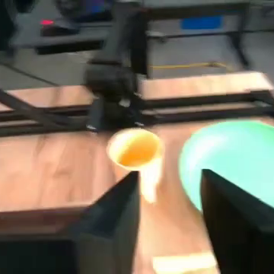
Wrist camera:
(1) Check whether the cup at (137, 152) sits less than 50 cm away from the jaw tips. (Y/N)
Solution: Y
